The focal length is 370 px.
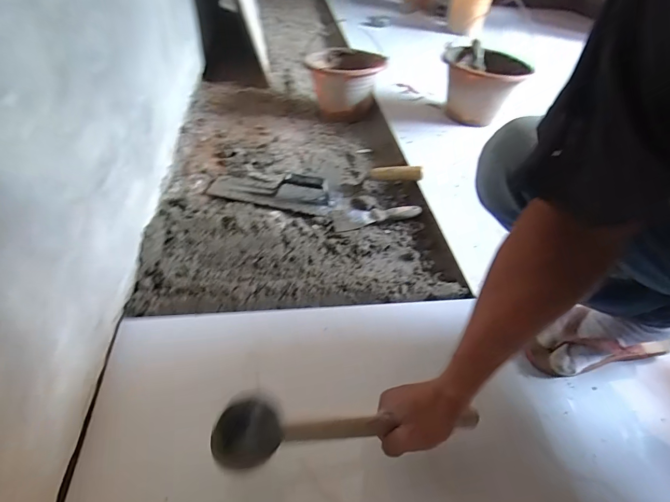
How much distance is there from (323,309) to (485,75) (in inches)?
36.11

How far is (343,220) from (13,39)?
1.929 ft

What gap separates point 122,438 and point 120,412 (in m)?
0.04

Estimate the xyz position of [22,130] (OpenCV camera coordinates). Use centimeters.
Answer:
(-28.8, -11.1, 33.8)

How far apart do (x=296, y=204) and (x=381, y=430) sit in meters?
0.56

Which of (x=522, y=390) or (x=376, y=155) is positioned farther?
(x=376, y=155)

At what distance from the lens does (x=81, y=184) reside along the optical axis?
0.44m

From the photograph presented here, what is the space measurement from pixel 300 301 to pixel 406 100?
899 millimetres

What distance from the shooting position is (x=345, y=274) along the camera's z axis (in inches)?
27.19

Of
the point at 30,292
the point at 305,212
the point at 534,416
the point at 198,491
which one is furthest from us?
the point at 305,212

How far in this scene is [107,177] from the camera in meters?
0.51

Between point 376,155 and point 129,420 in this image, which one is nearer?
point 129,420

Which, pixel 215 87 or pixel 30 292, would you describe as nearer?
pixel 30 292

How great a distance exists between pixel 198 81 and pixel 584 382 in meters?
1.33

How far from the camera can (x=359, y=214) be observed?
0.83m

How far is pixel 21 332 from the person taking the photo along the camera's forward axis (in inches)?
12.93

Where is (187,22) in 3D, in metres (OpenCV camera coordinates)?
(-0.427, -0.664, 1.068)

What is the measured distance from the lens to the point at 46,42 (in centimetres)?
37.9

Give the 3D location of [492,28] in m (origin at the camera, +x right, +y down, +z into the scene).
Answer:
(0.895, -1.262, 2.083)

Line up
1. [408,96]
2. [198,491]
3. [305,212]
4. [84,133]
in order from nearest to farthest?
[198,491]
[84,133]
[305,212]
[408,96]

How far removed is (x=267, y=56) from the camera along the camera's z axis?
161.1cm

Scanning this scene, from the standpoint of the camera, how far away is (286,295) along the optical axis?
61.2 centimetres

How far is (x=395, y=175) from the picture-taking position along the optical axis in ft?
2.95
